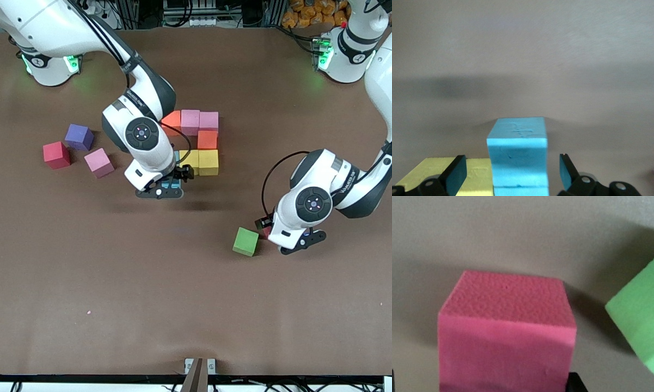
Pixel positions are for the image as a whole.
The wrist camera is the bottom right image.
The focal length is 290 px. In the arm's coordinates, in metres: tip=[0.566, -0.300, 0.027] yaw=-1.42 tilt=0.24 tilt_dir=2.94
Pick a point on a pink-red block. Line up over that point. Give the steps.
Pink-red block: at (505, 348)
Going straight down, the gripper lands at: (478, 386)
Offset right in the image ≈ 0.016 m
Offset up in the image ≈ 0.041 m
Image right, in the arm's axes = (cos(yaw), sin(yaw)) = (cos(-1.42), sin(-1.42)) = (0.150, -0.989)
Image up, in the arm's axes = (-sin(yaw), cos(yaw)) = (0.989, 0.150)
Move = offset right × image right + offset up × image up = 0.016 × (0.150, -0.989) + 0.041 × (0.989, 0.150) = (0.043, -0.010) m
Target = tip + move = (0.566, -0.300) + (0.043, -0.010) = (0.609, -0.310) m
Length of the move = √(0.043² + (-0.010)²) = 0.044 m
Lined up before moving (within 0.02 m)? 0.044 ≥ 0.02, so no
